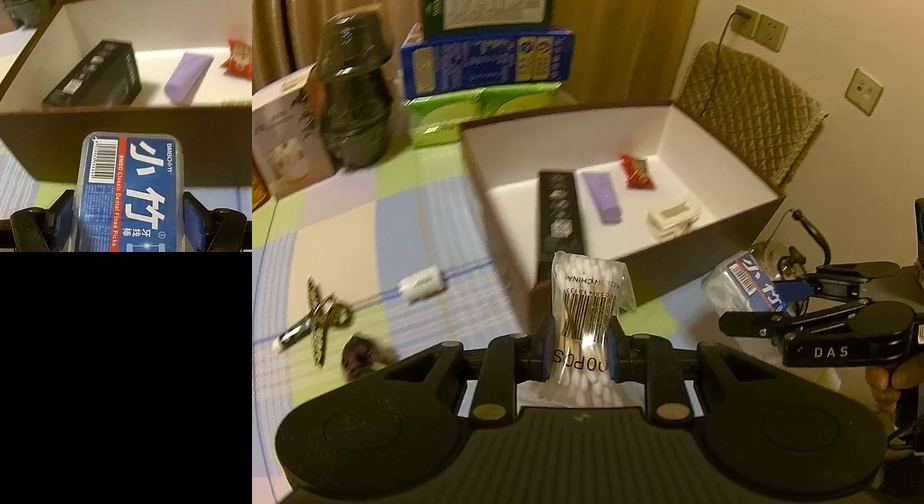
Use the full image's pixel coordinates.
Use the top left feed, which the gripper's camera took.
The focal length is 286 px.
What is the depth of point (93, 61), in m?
0.32
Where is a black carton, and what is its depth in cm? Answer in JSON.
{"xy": [98, 81], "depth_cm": 30.1}
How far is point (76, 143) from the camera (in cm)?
25.0
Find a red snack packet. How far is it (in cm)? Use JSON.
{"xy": [241, 57], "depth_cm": 35.7}
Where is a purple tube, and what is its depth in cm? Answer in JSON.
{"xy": [188, 79], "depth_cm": 35.4}
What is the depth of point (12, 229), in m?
0.08
